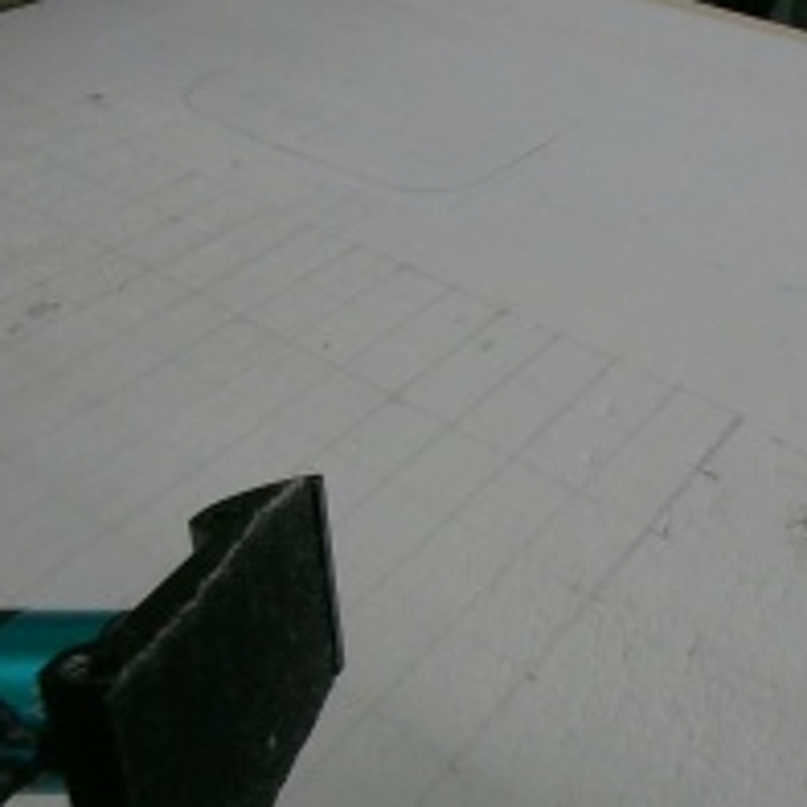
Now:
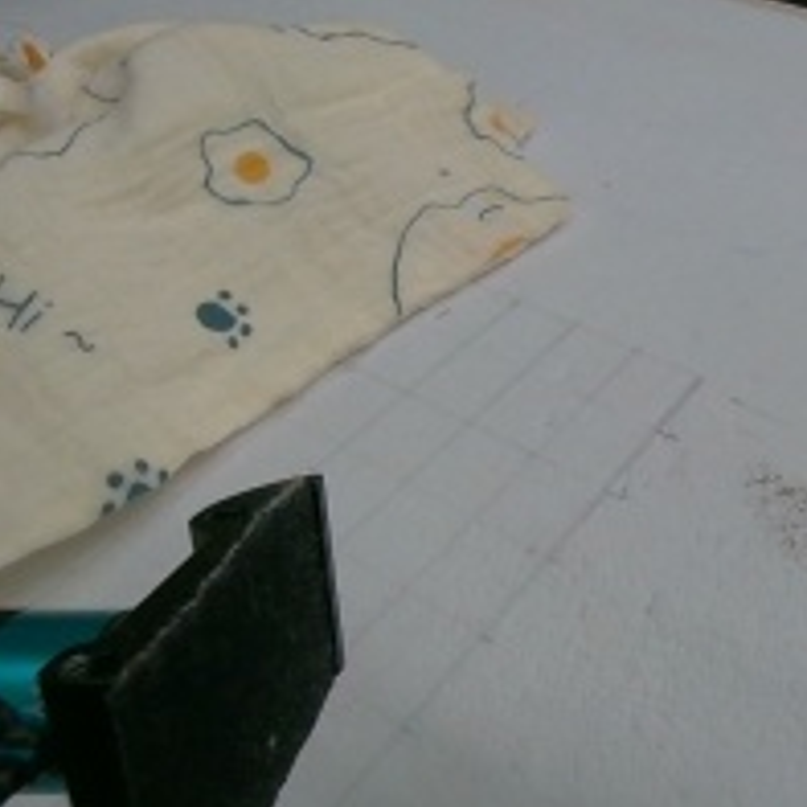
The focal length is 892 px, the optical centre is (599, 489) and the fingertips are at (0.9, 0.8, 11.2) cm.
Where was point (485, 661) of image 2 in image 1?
[531, 700]
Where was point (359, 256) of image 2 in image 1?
[396, 285]
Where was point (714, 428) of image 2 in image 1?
[755, 467]
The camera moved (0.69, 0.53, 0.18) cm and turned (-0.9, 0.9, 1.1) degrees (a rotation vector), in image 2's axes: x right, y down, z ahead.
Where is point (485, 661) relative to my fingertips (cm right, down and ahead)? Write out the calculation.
Same point in image 1: (531, 700)
Lens distortion: small
Corrected for the turn = (531, 700) rotated by (0.9, -0.9, -1.1) degrees = (521, 687)
Disparity in x = 521 - 485 = 36 px
Pixels from centre = 521 - 599 = -78 px
Depth = (focal length * move right - pixels from centre * move ahead) / disparity = (892 * 0.69 - (-78) * 0.18) / 36 = (615.48 - (-14.04)) / 36 = 629.52 / 36 = 17.5 cm
Right of the camera = (x - centre x) * depth / focal length = (485 - 599) * 17.5 / 892 = -2.2 cm
Down from the camera = (y - centre y) * depth / focal length = (661 - 489) * 17.5 / 892 = 3.4 cm
Offset = (right, down, depth) - fingertips = (-2.2, 3.4, 17.5) - (0.9, 0.8, 11.2) = (-3.1, 2.6, 6.3) cm
Between the fingers? no
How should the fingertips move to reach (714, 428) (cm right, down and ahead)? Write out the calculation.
Same point in image 1: (755, 467)
Lens distortion: small
Corrected for the turn = (755, 467) rotated by (0.9, -0.9, -1.1) degrees = (740, 450)
Disparity in x = 740 - 714 = 26 px
Pixels from centre = 740 - 599 = 141 px
Depth = (focal length * move right - pixels from centre * move ahead) / disparity = (892 * 0.69 - 141 * 0.18) / 26 = (615.48 - 25.38) / 26 = 590.1 / 26 = 22.7 cm
Right of the camera = (x - centre x) * depth / focal length = (714 - 599) * 22.7 / 892 = 2.9 cm
Down from the camera = (y - centre y) * depth / focal length = (428 - 489) * 22.7 / 892 = -1.6 cm
Offset = (right, down, depth) - fingertips = (2.9, -1.6, 22.7) - (0.9, 0.8, 11.2) = (2.0, -2.4, 11.5) cm
Between the fingers? no
